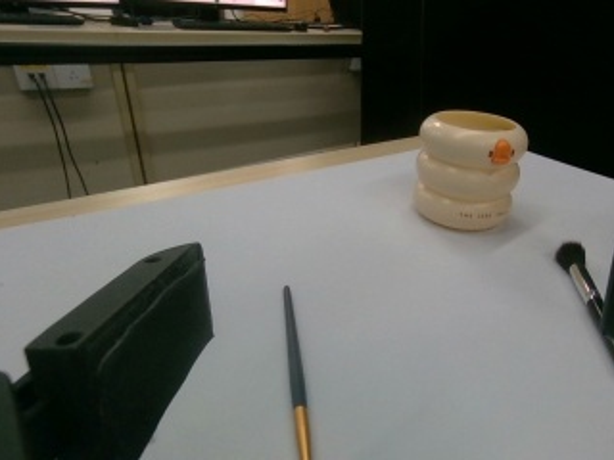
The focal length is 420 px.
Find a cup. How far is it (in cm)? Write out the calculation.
Position in the image: (472, 169)
Opposite edges: (418, 166), (519, 175)
Size in pixels = √((519 - 418)² + (175 - 166)²) = 101 px
Actual size ≈ 9.5 cm
Distance from the camera = focal length × actual size / size in pixels = 420 × 9.5 / 101 = 39.5 cm
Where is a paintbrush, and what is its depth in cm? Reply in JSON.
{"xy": [294, 368], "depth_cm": 23.6}
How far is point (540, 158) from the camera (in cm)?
62.8
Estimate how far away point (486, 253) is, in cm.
37.1
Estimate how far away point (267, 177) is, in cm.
55.4
